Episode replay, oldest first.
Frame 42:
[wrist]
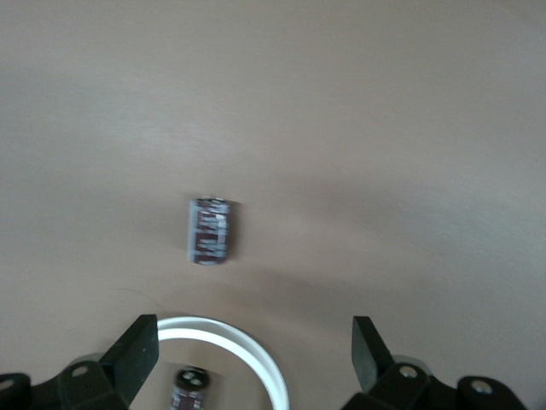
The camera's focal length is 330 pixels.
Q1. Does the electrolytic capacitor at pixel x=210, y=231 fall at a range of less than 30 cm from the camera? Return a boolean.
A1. True

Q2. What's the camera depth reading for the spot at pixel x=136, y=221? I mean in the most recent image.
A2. The spot at pixel x=136, y=221 sits about 26.7 cm away.

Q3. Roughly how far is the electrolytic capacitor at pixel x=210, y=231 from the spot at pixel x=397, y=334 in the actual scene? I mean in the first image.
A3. I'd say 17.6 cm.

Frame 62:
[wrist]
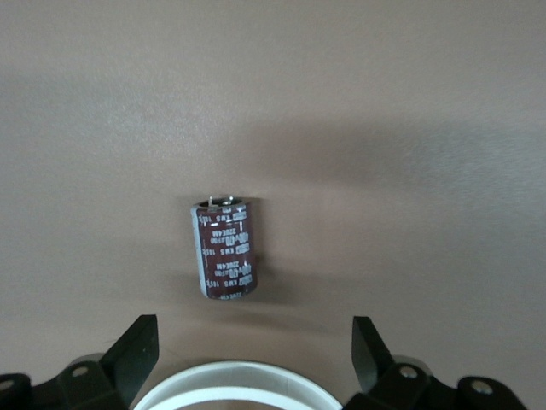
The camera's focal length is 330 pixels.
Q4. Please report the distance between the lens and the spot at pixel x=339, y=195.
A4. 17.8 cm from the camera.

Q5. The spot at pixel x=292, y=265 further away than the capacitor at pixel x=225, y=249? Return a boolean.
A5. True

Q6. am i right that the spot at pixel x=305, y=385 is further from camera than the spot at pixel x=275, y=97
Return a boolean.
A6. True

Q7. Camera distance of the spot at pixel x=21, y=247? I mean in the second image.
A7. Estimated at 19.0 cm.

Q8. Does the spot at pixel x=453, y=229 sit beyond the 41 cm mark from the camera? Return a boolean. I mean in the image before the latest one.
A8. False

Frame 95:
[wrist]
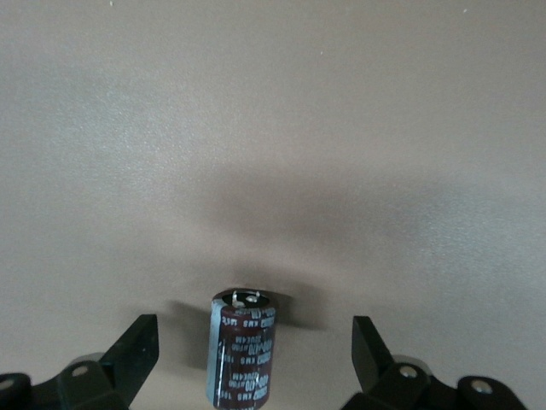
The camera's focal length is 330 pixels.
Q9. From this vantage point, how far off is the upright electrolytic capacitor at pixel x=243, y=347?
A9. The upright electrolytic capacitor at pixel x=243, y=347 sits about 13.7 cm away.

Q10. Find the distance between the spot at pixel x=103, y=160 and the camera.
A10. It's about 15.6 cm away.

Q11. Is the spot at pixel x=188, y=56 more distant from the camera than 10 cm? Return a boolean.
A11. True

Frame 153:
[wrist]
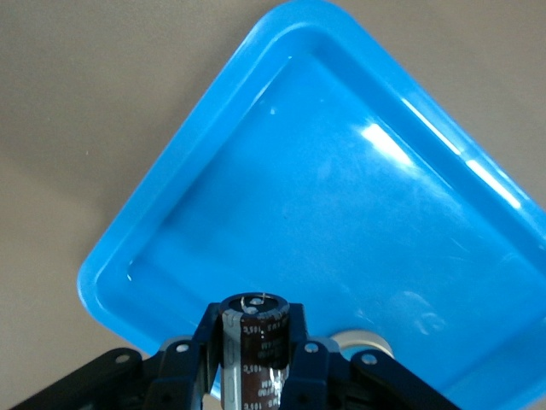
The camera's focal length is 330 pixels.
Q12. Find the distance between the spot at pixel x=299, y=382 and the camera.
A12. The camera is 9.2 cm from the spot at pixel x=299, y=382.

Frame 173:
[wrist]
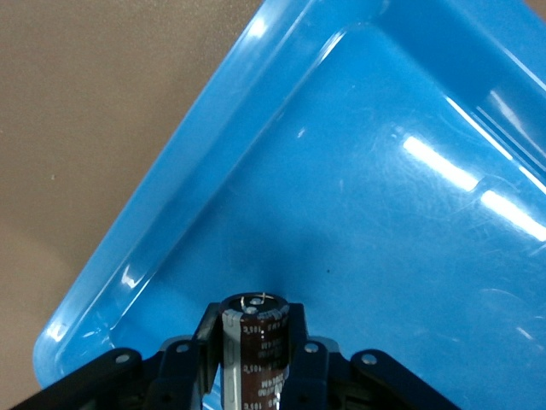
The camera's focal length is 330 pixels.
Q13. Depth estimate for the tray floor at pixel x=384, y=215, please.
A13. Depth: 15.1 cm.

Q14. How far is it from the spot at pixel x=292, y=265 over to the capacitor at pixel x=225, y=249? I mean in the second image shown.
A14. It comes to 4.7 cm.

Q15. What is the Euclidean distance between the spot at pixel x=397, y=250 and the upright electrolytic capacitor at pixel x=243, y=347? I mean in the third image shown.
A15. Estimated: 8.6 cm.

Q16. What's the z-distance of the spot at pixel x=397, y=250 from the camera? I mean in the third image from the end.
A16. Around 16.3 cm.

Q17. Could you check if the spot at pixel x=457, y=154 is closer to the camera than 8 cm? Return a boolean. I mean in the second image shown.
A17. False

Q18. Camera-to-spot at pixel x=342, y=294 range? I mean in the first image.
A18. Roughly 27.0 cm.

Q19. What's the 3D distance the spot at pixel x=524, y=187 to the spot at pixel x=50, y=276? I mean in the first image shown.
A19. Best guess: 39.0 cm.

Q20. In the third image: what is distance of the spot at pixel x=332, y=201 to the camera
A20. The depth is 16.0 cm.

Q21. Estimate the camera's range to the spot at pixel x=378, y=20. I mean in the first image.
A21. Looks like 24.3 cm.

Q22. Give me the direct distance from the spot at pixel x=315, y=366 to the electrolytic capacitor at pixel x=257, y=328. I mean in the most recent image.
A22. Just about 3.2 cm.

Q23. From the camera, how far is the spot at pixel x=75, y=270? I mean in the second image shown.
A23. Looks like 19.2 cm.

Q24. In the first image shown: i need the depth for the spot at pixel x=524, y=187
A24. 25.6 cm from the camera.

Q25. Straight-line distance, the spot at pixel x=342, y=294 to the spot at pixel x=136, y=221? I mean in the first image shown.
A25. Straight line: 17.7 cm.

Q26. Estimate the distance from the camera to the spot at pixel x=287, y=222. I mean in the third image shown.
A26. Depth: 16.1 cm.

